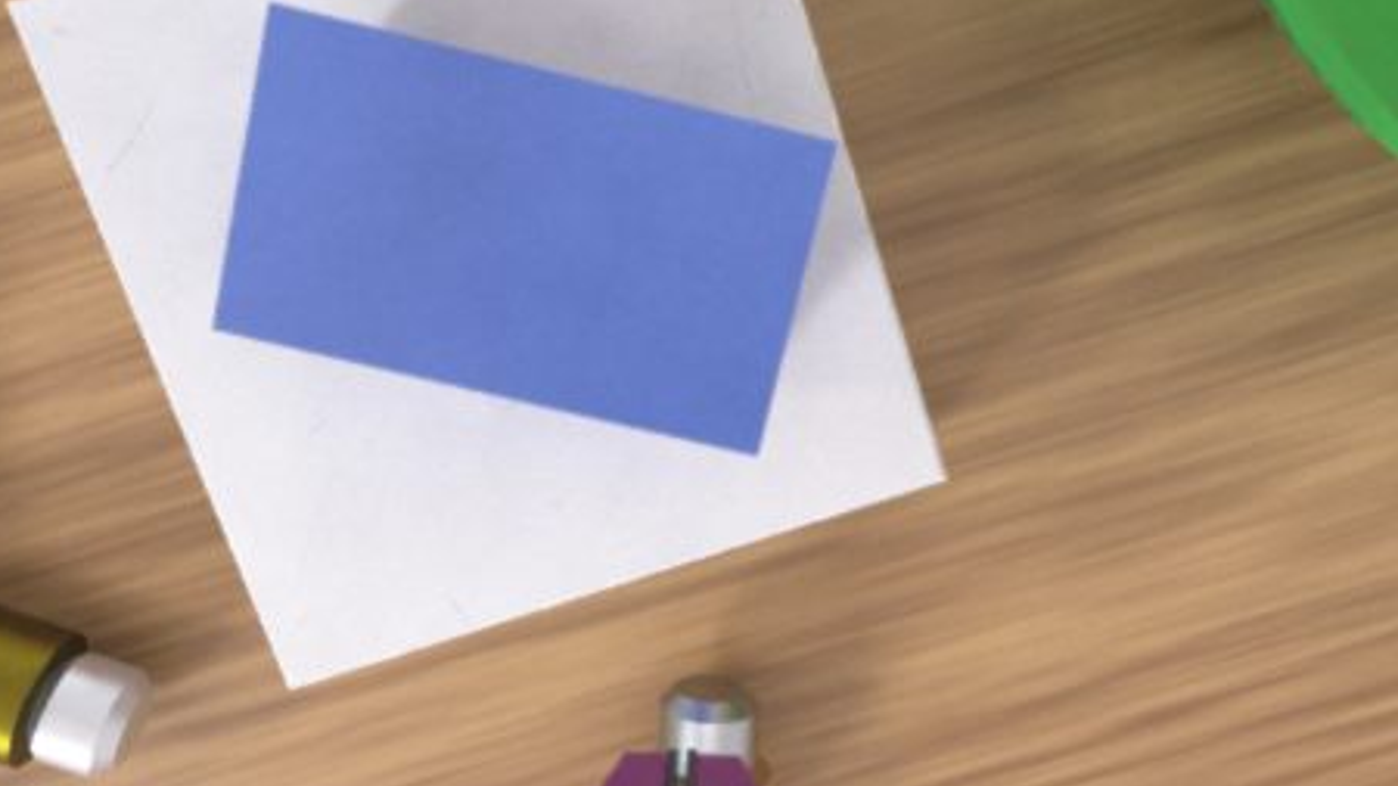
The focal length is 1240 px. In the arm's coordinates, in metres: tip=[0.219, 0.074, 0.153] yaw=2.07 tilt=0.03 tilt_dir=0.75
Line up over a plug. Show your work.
Plug: pixel (20, 688)
Going straight down, the gripper lands at: (684, 611)
Offset right in the picture ≈ -0.100 m
Offset up in the picture ≈ -0.007 m
Picture right, in the arm's axes = (cos(yaw), sin(yaw)) = (cos(2.07), sin(2.07)) = (-0.479, 0.878)
Picture up, in the arm's axes = (-sin(yaw), cos(yaw)) = (-0.878, -0.479)
Move = offset right × picture right + offset up × picture up = -0.100 × (-0.479, 0.878) + (-0.007) × (-0.878, -0.479) = (0.054, -0.084) m
New position = tip + move = (0.219, 0.074) + (0.054, -0.084) = (0.273, -0.010) m
Length of the move = √(0.054² + (-0.084)²) = 0.100 m
Lined up to begin with (within 0.02 m)? 0.100 ≥ 0.02, so no
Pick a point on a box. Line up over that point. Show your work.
Box: pixel (420, 470)
Going straight down, the gripper lands at: (684, 611)
Offset right in the picture ≈ -0.039 m
Offset up in the picture ≈ 0.029 m
Picture right, in the arm's axes = (cos(yaw), sin(yaw)) = (cos(2.07), sin(2.07)) = (-0.479, 0.878)
Picture up, in the arm's axes = (-sin(yaw), cos(yaw)) = (-0.878, -0.479)
Move = offset right × picture right + offset up × picture up = -0.039 × (-0.479, 0.878) + 0.029 × (-0.878, -0.479) = (-0.007, -0.048) m
New position = tip + move = (0.219, 0.074) + (-0.007, -0.048) = (0.212, 0.026) m
Length of the move = √((-0.007)² + (-0.048)²) = 0.049 m
Lined up to begin with (within 0.02 m)? 0.049 ≥ 0.02, so no
